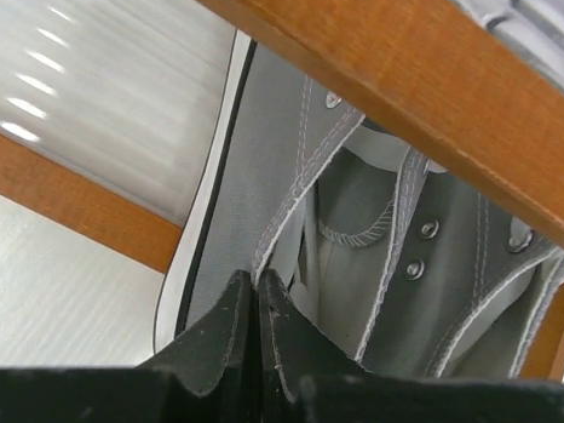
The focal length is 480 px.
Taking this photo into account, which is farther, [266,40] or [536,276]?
[536,276]

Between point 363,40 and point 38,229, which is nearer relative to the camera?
point 363,40

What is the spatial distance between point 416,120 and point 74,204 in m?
0.145

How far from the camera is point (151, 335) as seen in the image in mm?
206

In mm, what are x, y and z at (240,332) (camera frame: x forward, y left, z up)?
(95, 8, -24)

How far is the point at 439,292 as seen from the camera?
17.0cm

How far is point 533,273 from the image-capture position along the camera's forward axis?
0.170 metres

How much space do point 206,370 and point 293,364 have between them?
0.048 ft

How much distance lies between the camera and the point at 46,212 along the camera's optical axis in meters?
0.175

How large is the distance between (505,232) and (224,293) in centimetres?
10.3

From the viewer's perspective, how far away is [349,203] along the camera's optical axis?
6.96 inches

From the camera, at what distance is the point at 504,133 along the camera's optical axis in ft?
0.261

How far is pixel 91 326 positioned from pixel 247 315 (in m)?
0.119

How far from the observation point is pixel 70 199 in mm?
178

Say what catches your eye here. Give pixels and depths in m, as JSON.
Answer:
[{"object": "grey shoe", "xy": [366, 216], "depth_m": 0.171}, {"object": "shelf rail", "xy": [390, 58], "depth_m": 0.072}]

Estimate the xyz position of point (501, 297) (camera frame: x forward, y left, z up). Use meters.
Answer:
(0.173, -0.079, -0.031)

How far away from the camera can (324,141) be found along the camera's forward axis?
134 mm
